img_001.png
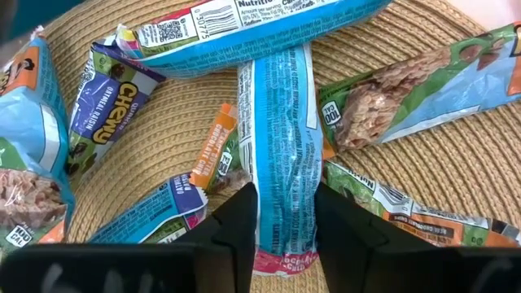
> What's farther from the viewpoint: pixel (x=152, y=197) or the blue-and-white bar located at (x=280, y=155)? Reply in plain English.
Pixel (x=152, y=197) is the more distant one.
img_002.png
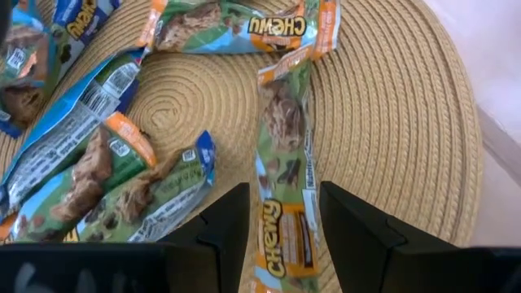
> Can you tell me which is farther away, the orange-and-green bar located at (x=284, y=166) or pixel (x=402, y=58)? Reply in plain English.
Pixel (x=402, y=58).
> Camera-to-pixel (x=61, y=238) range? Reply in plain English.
14.5 cm, roughly.
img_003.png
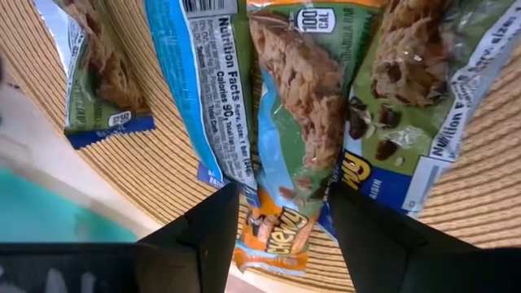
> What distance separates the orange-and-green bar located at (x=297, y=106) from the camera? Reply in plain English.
Roughly 8.9 cm from the viewpoint.
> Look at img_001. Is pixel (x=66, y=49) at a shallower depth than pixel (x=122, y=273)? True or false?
False.
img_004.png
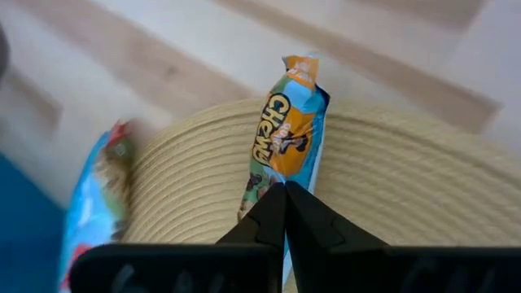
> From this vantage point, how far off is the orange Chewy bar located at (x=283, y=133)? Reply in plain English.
Approximately 10.7 cm.
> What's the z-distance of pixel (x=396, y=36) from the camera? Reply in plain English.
Maybe 11.7 cm.
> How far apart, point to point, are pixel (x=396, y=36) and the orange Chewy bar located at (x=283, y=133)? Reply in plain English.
About 6.8 cm apart.
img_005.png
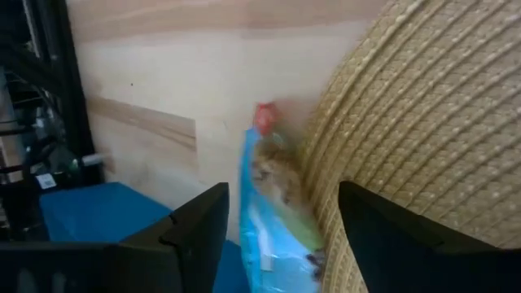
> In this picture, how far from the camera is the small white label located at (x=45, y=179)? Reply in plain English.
Close to 31.2 cm.
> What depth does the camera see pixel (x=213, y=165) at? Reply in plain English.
The camera is 16.4 cm from pixel (x=213, y=165).
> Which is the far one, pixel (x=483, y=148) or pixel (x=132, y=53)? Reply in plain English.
Pixel (x=132, y=53), it's more distant.
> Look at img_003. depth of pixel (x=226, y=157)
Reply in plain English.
Around 10.8 cm.
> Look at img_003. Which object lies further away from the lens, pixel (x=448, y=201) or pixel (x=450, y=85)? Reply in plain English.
I think pixel (x=448, y=201).
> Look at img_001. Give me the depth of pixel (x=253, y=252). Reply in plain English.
The camera is 8.6 cm from pixel (x=253, y=252).
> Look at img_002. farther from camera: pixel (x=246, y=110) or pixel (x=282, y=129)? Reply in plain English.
Farther: pixel (x=246, y=110)
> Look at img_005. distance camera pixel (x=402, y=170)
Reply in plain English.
Around 9.2 cm.
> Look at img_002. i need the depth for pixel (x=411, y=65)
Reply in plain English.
About 16.4 cm from the camera.
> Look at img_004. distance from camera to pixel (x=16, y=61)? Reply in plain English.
About 24.1 cm.
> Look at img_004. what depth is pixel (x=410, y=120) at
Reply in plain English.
I'd say 11.5 cm.
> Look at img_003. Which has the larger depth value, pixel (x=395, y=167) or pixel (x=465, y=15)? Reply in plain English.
Pixel (x=395, y=167), by depth.
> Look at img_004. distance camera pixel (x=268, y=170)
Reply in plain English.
The depth is 11.1 cm.
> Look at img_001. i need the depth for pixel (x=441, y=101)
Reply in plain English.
About 10.8 cm.
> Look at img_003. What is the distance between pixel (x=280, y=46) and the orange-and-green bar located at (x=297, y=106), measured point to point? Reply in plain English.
~2.0 cm
